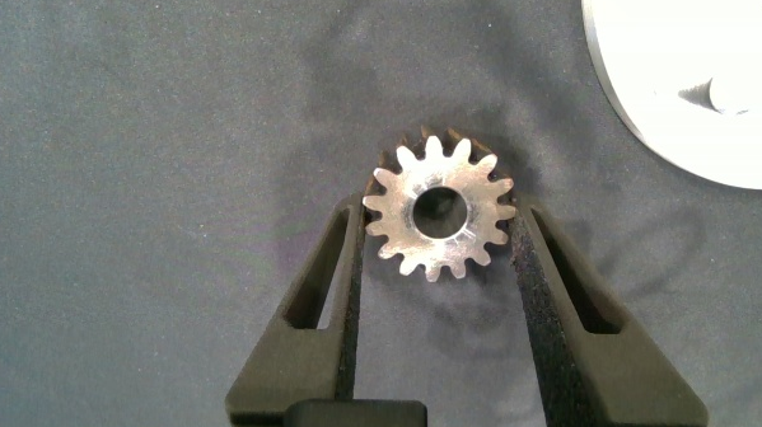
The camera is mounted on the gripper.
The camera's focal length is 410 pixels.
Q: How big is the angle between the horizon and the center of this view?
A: approx. 70 deg
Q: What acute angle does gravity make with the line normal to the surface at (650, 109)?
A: approx. 8 deg
